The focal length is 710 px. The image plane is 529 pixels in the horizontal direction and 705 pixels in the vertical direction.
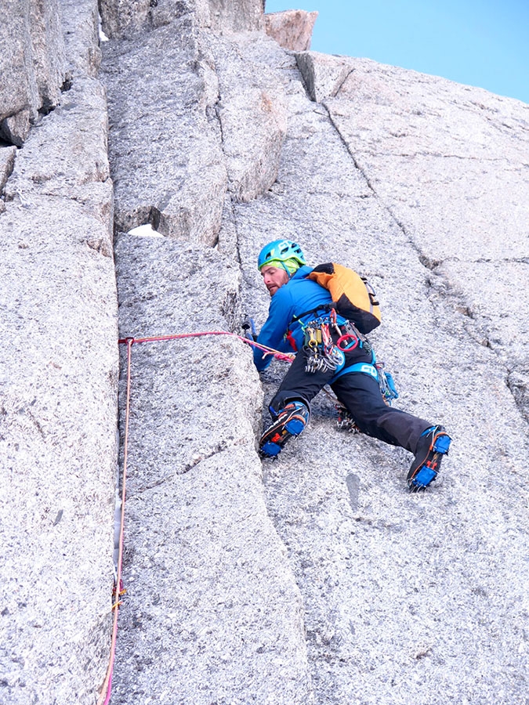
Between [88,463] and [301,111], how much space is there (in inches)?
269

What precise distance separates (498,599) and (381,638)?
776mm

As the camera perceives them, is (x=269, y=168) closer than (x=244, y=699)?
No

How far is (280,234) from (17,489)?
439cm

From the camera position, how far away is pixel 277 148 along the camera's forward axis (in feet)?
25.0

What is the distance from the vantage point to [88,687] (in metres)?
2.54

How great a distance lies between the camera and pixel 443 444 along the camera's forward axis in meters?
4.10

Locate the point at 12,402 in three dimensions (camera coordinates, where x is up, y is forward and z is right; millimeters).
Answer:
(-218, 3111, -1106)

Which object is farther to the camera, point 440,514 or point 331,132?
point 331,132

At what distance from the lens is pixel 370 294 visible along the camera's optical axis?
486 cm

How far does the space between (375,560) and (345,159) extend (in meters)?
5.55

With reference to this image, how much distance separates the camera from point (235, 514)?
3.42 m

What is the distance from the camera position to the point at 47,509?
2842 millimetres

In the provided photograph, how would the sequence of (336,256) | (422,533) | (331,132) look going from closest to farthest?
(422,533)
(336,256)
(331,132)

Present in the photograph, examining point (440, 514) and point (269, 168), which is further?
point (269, 168)

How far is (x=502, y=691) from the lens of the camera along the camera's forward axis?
10.8 feet

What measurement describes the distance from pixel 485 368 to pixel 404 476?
5.48 ft

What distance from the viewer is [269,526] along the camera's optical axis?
3406 millimetres

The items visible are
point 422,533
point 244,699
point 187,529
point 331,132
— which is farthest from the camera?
point 331,132

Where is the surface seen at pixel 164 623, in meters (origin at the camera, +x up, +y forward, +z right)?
(-1.14, 2.99, -0.42)

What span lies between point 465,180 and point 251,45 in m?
3.99

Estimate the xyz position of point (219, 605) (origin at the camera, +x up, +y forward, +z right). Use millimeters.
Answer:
(-1088, 3047, -195)

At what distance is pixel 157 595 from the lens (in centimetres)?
309
